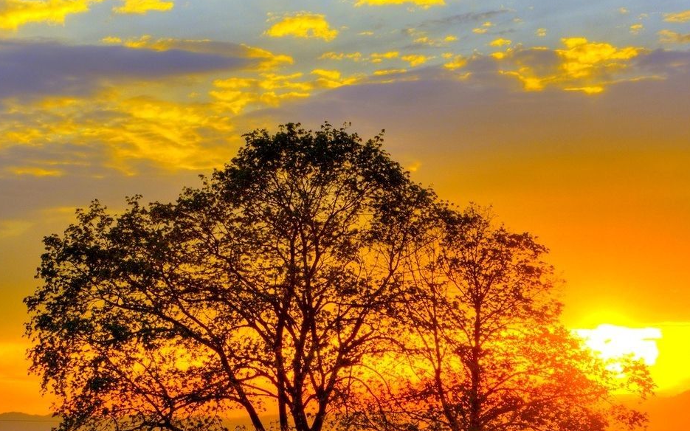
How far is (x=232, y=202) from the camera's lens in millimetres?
41125

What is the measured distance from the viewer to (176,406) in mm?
39499

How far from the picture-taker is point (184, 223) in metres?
41.0

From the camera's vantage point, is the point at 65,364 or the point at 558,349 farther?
the point at 558,349

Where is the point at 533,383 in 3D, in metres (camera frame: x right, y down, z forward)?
(7.43, 6.68, 46.62)

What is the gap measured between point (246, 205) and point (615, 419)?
17.3 meters

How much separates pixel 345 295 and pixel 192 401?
665cm

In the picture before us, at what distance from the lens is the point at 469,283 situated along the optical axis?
155 ft

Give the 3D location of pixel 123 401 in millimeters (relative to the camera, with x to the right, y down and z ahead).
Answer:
(-7654, 6455, 38831)

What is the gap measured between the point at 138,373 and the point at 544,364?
662 inches

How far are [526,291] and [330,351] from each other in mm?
10273

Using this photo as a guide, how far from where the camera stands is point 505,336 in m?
47.4

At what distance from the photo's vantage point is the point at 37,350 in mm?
38508

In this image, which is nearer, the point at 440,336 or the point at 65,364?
the point at 65,364

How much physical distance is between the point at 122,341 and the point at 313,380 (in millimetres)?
7214

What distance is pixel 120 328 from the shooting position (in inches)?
1496

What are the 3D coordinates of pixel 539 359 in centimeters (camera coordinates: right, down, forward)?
(766, 574, 4659)

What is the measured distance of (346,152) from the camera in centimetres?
4122

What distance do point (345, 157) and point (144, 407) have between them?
451 inches

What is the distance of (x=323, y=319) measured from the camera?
41.2 metres
